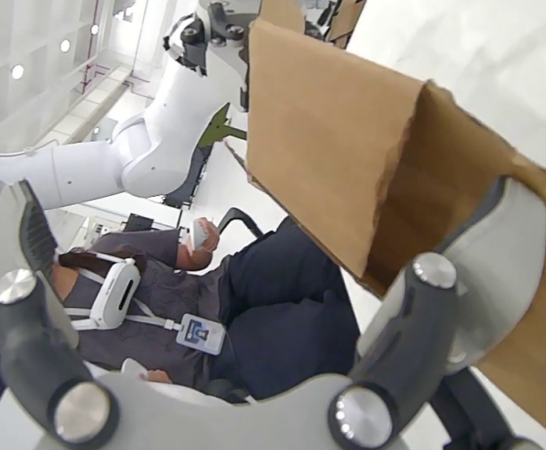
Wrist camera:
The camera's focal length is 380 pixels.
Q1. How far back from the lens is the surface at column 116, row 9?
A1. I'd estimate 5.792 m.

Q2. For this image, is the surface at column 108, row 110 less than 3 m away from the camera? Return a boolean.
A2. False

